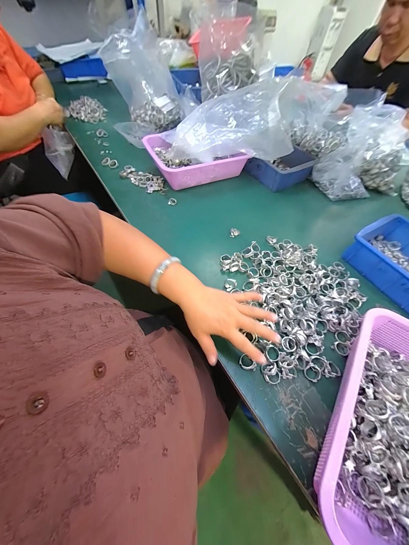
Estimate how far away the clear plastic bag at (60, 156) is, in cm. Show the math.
Endpoints: (57, 127), (65, 180)
True size ≈ 21.8 cm
Size in the image = √((65 − 57)² + (180 − 127)²) = 54 px
Focal length ≈ 190 px
Distance = focal length × true size / size in the image = 190 × 21.8 / 54 = 76.7 cm
